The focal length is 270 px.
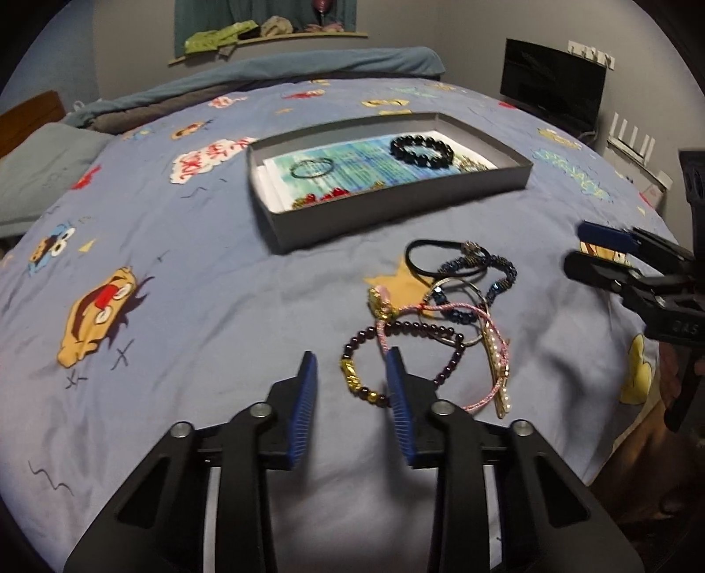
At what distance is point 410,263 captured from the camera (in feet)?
0.60

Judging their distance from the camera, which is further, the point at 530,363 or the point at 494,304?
the point at 494,304

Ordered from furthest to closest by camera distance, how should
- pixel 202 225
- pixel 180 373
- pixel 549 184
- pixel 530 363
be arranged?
pixel 549 184, pixel 202 225, pixel 530 363, pixel 180 373

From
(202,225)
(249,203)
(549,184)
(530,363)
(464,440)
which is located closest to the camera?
(464,440)

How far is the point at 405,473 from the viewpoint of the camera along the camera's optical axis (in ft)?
0.36

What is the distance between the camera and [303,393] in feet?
0.30

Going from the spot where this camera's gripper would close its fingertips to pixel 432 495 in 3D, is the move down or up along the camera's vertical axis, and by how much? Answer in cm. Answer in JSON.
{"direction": "down", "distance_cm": 6.6}

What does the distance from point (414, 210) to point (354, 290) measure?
98 millimetres

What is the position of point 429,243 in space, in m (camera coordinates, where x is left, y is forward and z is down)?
(-0.057, 0.195, -0.036)

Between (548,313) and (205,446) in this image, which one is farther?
(548,313)

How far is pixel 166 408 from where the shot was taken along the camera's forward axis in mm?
111

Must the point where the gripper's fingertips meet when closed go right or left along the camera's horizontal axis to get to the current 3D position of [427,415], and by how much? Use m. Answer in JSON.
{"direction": "right", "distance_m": 0.023}

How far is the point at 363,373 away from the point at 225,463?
93 millimetres

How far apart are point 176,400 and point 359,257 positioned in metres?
0.15

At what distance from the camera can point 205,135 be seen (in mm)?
435

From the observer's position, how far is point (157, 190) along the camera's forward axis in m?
0.28

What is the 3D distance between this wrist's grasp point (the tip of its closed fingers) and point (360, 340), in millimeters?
21

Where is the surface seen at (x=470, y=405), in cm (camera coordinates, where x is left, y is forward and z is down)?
(-6.6, 13.3, 6.4)

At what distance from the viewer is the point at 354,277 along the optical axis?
176 mm

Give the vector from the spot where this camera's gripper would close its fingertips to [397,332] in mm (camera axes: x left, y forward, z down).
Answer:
(-27, 26, -11)

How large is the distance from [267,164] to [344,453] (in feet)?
1.05

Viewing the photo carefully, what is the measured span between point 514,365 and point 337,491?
127mm

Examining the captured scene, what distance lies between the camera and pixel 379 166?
0.937 feet

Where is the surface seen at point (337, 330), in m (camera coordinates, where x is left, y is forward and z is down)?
(0.009, 0.152, 0.022)

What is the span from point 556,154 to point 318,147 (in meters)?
0.46

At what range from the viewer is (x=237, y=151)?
339mm

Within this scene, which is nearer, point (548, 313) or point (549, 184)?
point (548, 313)
